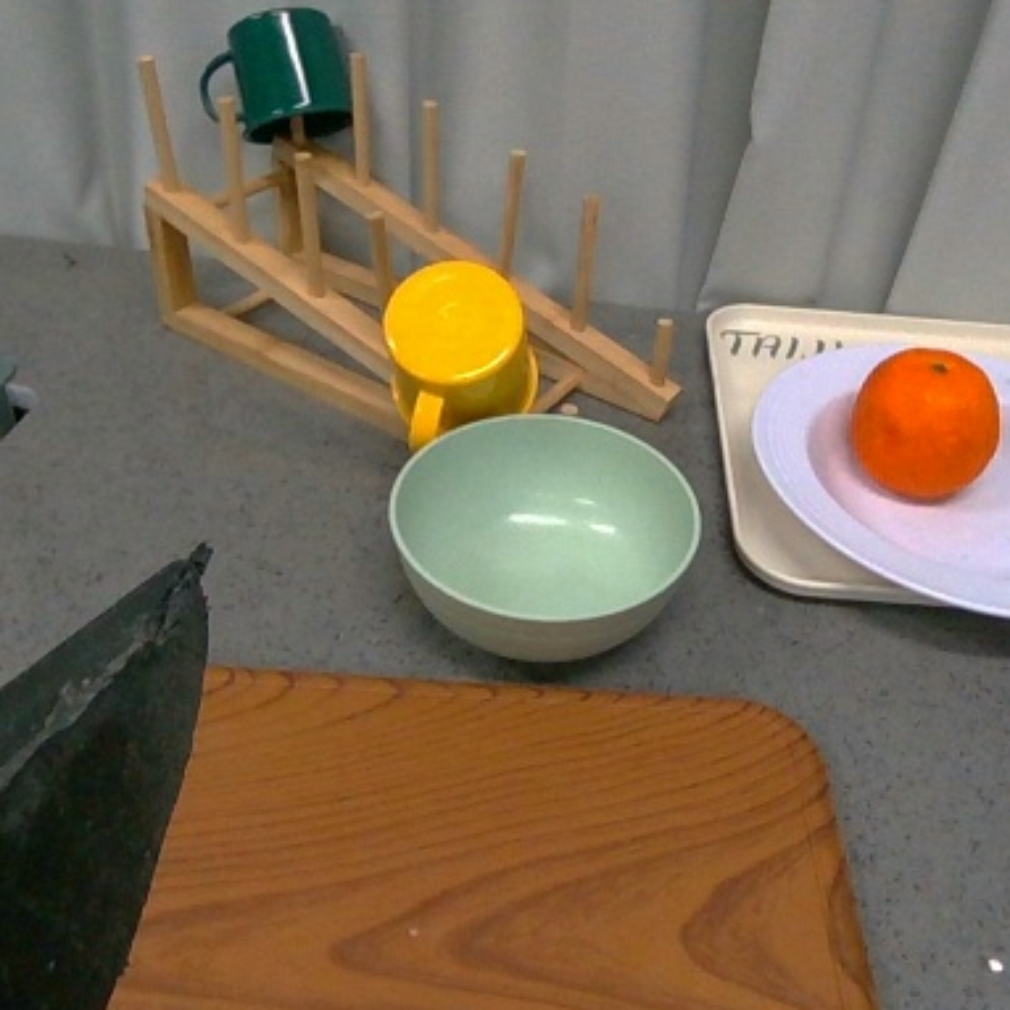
[request] How far is the wooden board at 391,853 located from the orange at 924,412?
(A) 0.33m (B) 0.72m
[reply] (A)
[request] The orange — how wide is it in reality?
(A) 0.04m (B) 0.08m
[reply] (B)
[request] Guess how far the orange is from the lens.
(A) 0.53m (B) 1.12m
[reply] (A)
